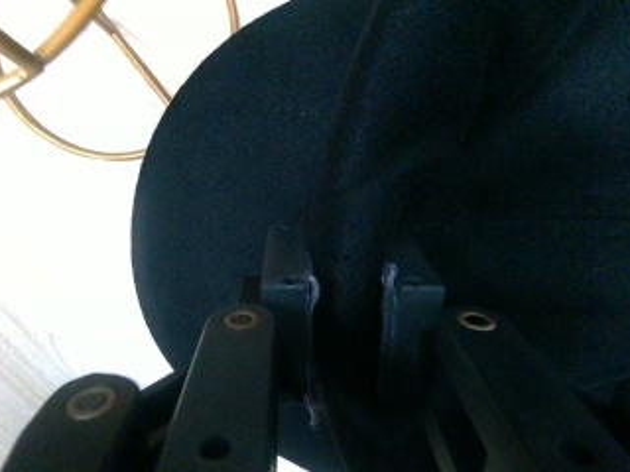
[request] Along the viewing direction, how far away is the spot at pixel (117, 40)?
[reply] 261 mm
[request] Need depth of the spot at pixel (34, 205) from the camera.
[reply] 269 mm
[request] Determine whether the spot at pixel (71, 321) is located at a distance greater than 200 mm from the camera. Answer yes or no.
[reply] yes
